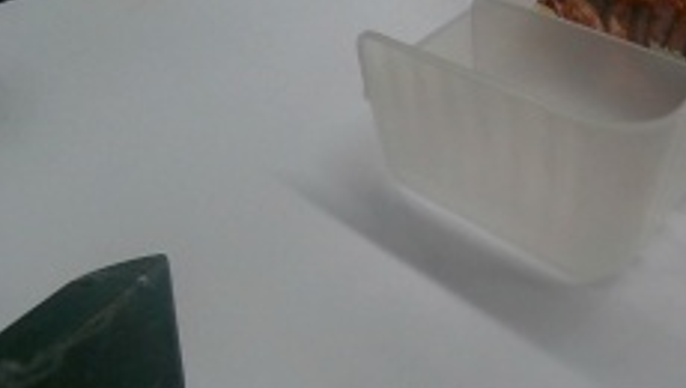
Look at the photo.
Measured from the camera, the farther of the point at column 642, row 386 and the point at column 380, row 156 is the point at column 380, row 156.
In the comparison between the point at column 463, row 383 and the point at column 216, row 288, the closer to the camera is the point at column 463, row 383.
Looking through the camera, the point at column 428, row 195 is about 305 millimetres away.
Seen from the camera, the point at column 16, row 67 lies at a depth of 465 millimetres.
distance from the point at column 463, row 383 to the point at column 428, row 195 is roughly 97 millimetres
